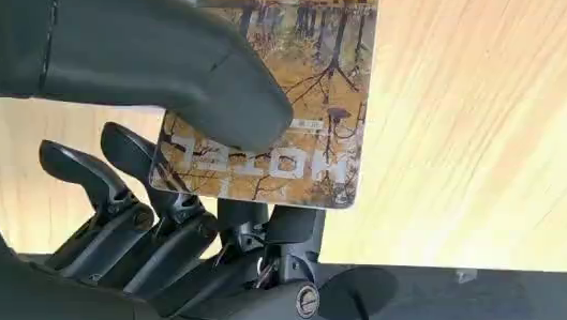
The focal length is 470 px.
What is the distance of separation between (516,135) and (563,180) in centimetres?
6.8

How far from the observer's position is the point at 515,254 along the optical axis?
36.8 cm

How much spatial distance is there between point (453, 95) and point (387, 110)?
0.040 m

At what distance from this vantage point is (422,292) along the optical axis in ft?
5.486

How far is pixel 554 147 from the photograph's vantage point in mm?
309

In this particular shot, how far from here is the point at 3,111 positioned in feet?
0.784

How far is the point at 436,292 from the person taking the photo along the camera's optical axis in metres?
1.693

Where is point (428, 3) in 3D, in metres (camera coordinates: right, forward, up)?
(0.071, 0.236, 0.077)

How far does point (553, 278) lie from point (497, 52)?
118.2cm

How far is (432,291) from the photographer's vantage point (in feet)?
5.533

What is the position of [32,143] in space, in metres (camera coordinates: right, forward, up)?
(-0.138, 0.254, 0.009)

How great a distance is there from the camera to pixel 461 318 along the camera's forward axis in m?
1.840

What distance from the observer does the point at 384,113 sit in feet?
0.877

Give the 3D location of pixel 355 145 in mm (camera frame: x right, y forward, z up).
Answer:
(22, 141, 4)

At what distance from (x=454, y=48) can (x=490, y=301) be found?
1837 millimetres

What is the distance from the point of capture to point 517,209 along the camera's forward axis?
0.336 meters

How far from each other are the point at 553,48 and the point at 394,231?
5.77 inches

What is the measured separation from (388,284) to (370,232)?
135.6cm
